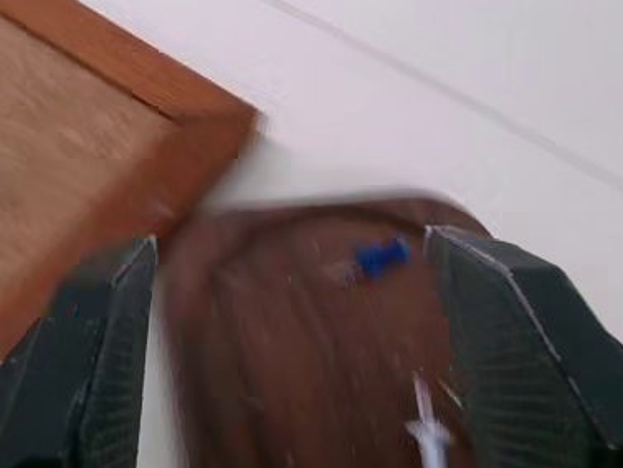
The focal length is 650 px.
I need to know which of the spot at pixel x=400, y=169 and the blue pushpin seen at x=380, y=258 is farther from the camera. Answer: Of the spot at pixel x=400, y=169 and the blue pushpin seen at x=380, y=258, the one sitting further away is the spot at pixel x=400, y=169.
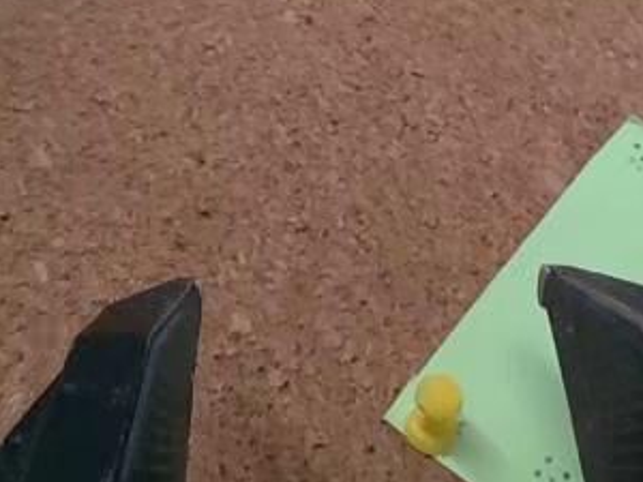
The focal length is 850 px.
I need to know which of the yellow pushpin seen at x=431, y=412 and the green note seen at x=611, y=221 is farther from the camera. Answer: Of the yellow pushpin seen at x=431, y=412 and the green note seen at x=611, y=221, the one sitting further away is the green note.
